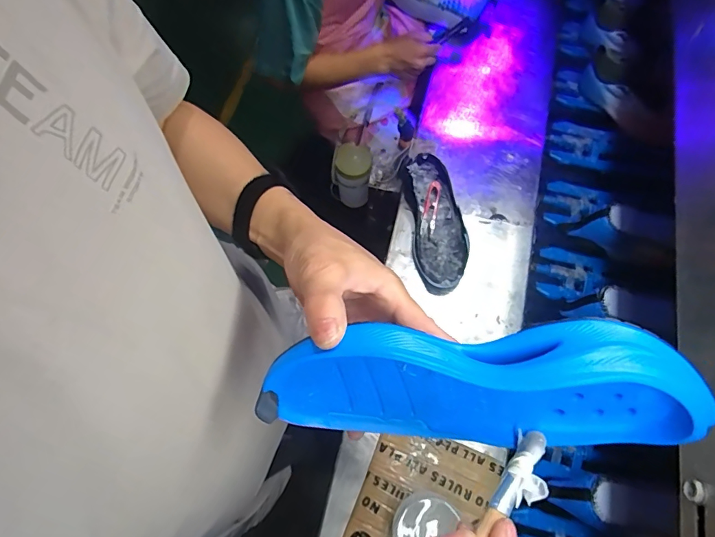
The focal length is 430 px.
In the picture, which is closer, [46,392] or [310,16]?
[46,392]

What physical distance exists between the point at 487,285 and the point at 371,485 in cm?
35.7

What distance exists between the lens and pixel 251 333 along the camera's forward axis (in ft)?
1.166

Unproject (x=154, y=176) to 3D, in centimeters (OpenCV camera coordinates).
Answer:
(-12.9, -5.9, 27.9)

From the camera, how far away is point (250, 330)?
1.165ft

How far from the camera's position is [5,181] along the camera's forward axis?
0.643 feet

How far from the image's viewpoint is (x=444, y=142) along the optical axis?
0.854 metres

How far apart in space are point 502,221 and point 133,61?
0.619 m

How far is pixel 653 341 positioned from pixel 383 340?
0.144 m

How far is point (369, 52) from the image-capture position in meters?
0.850

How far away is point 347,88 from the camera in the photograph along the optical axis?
99.2 centimetres

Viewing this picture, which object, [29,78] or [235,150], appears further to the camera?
[235,150]

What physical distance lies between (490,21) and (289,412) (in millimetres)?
940

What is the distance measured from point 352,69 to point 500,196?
0.406 metres

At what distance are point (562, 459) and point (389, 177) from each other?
0.577 m

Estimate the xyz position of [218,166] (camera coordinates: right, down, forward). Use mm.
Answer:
(-123, -90, 385)

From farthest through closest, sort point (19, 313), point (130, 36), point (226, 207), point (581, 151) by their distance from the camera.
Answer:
point (581, 151) > point (226, 207) > point (130, 36) > point (19, 313)

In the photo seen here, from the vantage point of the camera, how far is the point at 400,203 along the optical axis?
0.787m

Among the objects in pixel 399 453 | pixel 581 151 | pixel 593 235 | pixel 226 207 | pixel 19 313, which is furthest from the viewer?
pixel 581 151

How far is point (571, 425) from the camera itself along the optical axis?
26.0cm

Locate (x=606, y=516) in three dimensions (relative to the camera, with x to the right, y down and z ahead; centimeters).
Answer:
(32.2, 32.1, 53.9)

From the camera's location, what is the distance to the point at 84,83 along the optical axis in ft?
0.792
